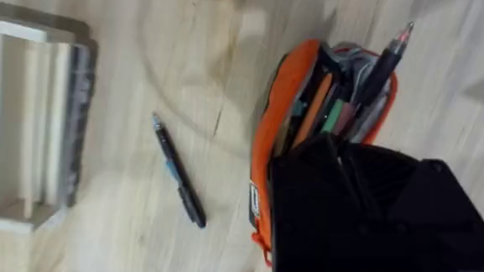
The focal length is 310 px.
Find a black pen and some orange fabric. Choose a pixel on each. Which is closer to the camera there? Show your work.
Black pen: at (190, 201), depth ≈ 35.1 cm
Orange fabric: at (299, 62), depth ≈ 24.7 cm
Depths: 24.7 < 35.1
Closer: orange fabric
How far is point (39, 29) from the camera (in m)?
0.24
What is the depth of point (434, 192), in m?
0.14
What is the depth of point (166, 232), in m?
0.37
